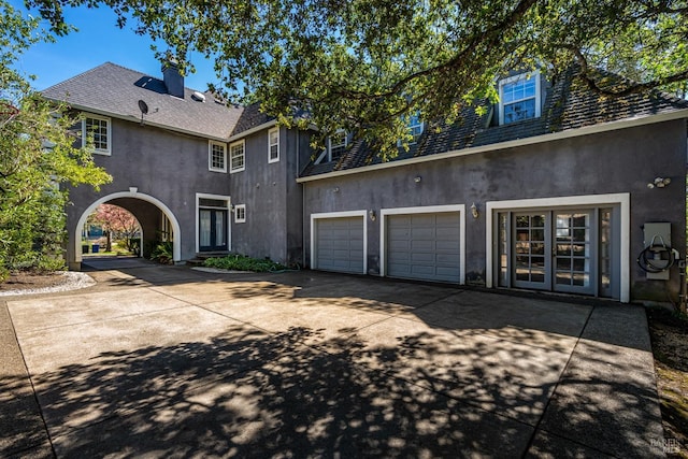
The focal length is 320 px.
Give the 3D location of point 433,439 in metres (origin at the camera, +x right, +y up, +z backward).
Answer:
(0.66, -1.54, -2.33)

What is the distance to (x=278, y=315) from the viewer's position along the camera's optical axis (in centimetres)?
569

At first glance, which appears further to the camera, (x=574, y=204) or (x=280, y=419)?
(x=574, y=204)

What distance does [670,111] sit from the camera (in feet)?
19.9

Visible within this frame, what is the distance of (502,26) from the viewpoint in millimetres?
4199

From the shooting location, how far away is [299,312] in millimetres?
5898

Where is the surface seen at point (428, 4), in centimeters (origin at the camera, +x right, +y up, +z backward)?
(141, 376, -530)

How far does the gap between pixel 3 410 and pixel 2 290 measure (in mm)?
7491

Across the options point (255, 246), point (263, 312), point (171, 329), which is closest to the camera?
point (171, 329)

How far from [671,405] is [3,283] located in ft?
43.3

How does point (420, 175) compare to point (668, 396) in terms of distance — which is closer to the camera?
point (668, 396)

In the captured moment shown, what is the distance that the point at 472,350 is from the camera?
3955 millimetres

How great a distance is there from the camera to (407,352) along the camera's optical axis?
393 centimetres

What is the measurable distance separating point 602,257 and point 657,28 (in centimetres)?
462

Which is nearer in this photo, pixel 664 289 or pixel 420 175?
pixel 664 289

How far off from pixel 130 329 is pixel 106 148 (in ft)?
34.7

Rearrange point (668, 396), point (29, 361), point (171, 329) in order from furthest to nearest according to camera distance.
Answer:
point (171, 329), point (29, 361), point (668, 396)

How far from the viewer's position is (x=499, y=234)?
27.2ft

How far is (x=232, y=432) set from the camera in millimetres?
2379

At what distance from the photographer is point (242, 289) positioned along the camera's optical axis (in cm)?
828

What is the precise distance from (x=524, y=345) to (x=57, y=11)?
7.31m

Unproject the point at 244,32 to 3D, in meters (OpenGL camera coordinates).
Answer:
(-1.64, 3.24, -5.22)

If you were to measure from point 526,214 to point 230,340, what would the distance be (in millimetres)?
7377
